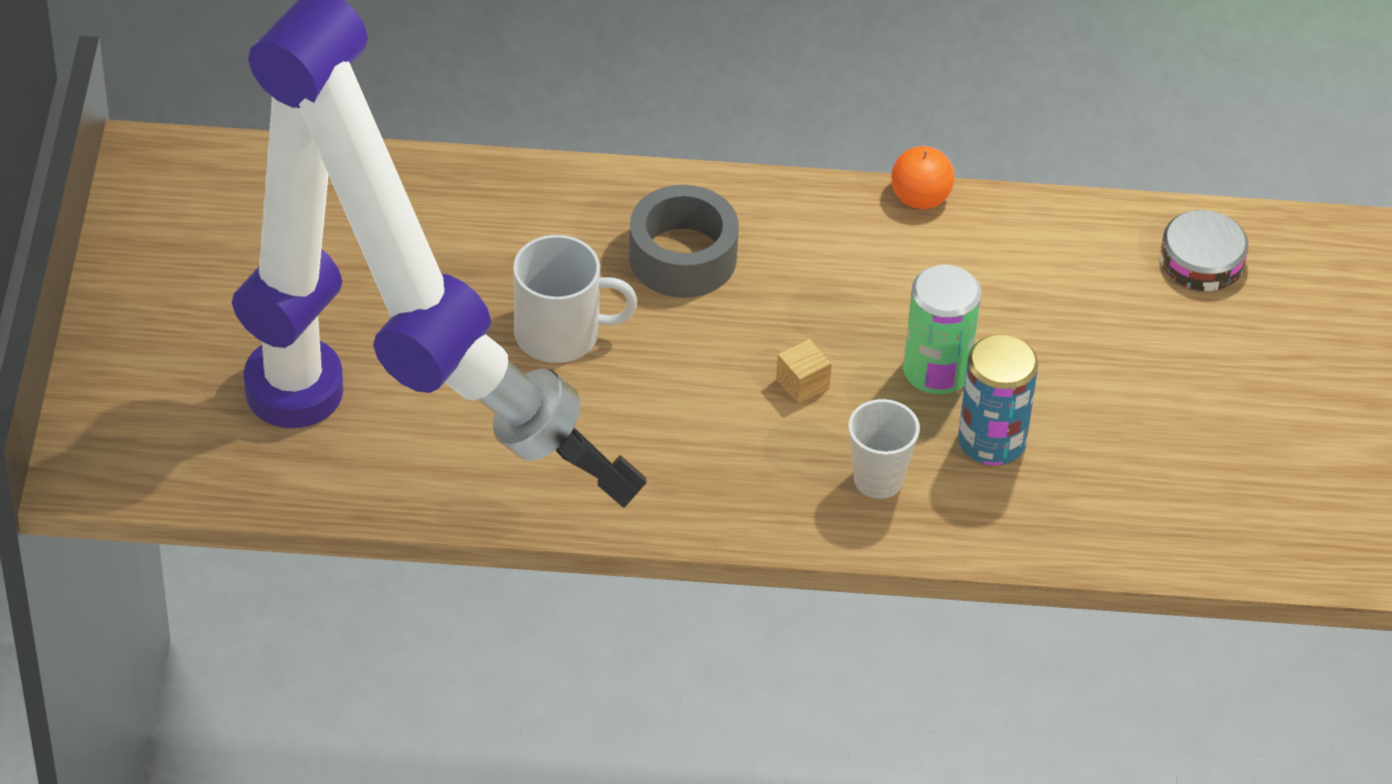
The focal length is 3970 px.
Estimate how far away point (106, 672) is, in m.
4.285
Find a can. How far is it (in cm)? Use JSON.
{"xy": [1203, 250], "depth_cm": 392.3}
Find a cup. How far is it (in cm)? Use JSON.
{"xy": [882, 446], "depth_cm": 376.5}
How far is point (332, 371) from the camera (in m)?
3.788
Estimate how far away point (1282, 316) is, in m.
3.916
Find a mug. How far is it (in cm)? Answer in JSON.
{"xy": [562, 298], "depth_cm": 377.8}
